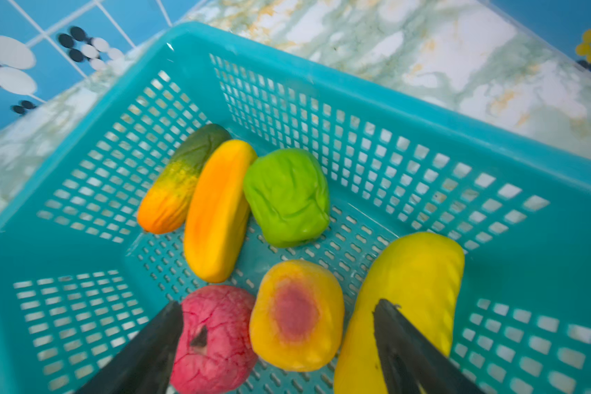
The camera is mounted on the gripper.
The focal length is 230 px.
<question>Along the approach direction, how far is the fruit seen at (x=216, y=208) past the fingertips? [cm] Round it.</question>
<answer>about 11cm</answer>
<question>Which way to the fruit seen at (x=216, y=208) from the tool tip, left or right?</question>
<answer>left</answer>
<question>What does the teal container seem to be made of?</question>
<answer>It seems to be made of plastic.</answer>
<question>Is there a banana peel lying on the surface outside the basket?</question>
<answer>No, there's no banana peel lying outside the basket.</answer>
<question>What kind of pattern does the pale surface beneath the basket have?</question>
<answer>It has a marble-like pattern of white with greenish-grey and tan patches.</answer>
